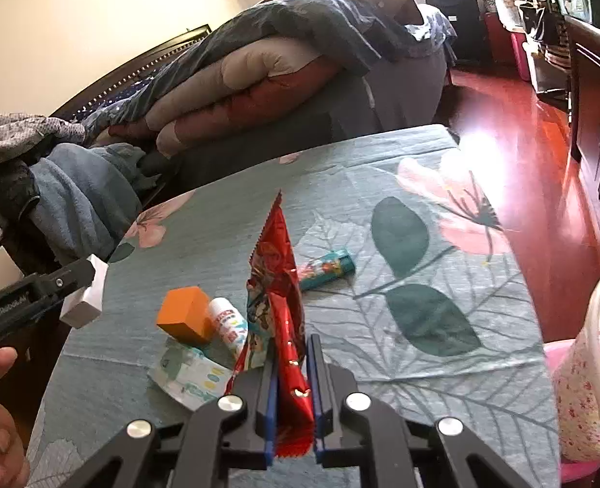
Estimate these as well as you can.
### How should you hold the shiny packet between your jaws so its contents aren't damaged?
Gently, without squeezing hard

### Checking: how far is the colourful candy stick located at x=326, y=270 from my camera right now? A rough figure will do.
23 centimetres

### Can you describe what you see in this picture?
My gripper holds a shiny red packet over a table with a floral cover, where an orange block, small tubes and a pale packet lie, with a bed piled with bedding behind.

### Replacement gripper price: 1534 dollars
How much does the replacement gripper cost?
1534 dollars

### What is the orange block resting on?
The table with the floral cover

